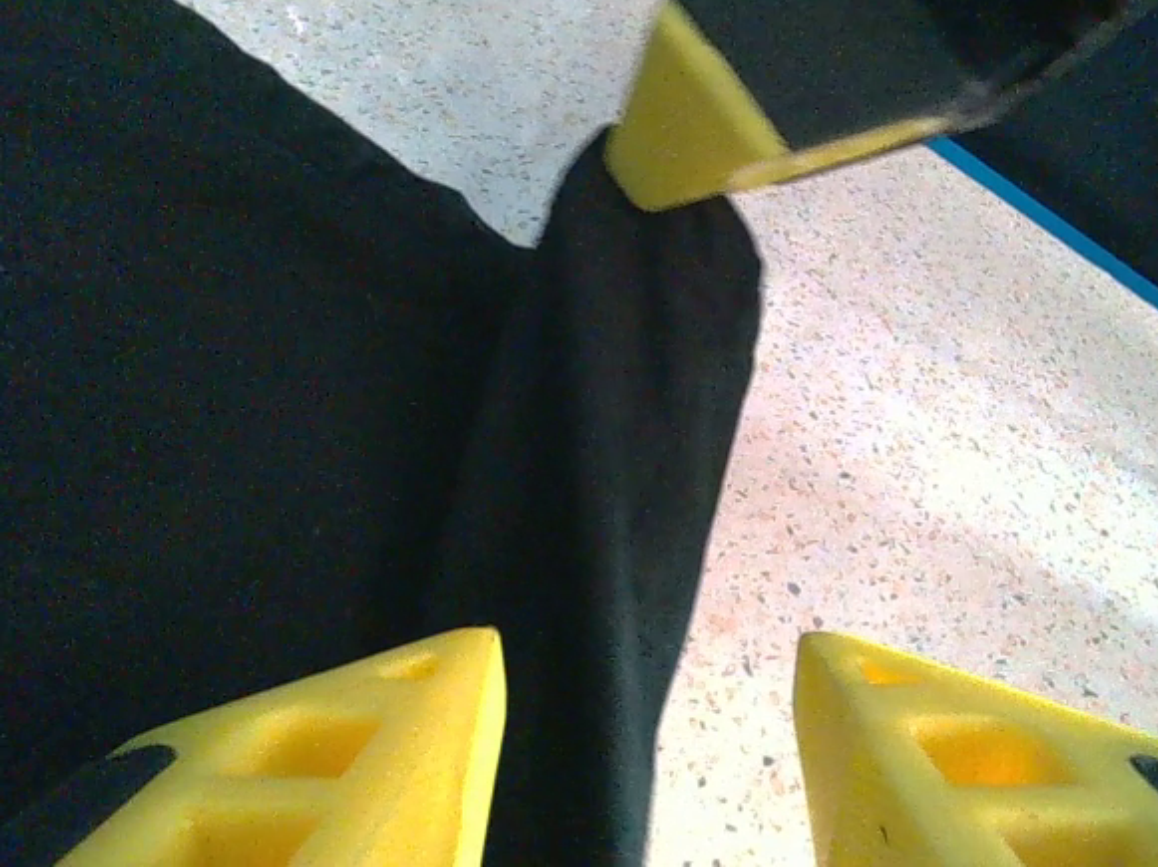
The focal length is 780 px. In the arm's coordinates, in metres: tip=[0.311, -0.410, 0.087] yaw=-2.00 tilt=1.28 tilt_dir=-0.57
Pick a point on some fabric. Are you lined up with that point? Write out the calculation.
Fabric: at (321, 427)
Going straight down, the gripper lands at: (497, 815)
Gap right in the picture: about -0.050 m
Gap up in the picture: about 0.074 m
Picture right, in the arm's axes = (cos(yaw), sin(yaw)) = (cos(-2.00), sin(-2.00)) = (-0.416, -0.909)
Picture up, in the arm's axes = (-sin(yaw), cos(yaw)) = (0.909, -0.416)
Move = gap right * picture right + gap up * picture up = -0.050 * (-0.416, -0.909) + 0.074 * (0.909, -0.416) = (0.088, 0.015) m
Goal = tip + move = (0.311, -0.410) + (0.088, 0.015) = (0.399, -0.395) m
Length of the move = sqrt(0.088^2 + 0.015^2) = 0.089 m
Lined up (within 0.02 m)? 0.089 >= 0.02, so no
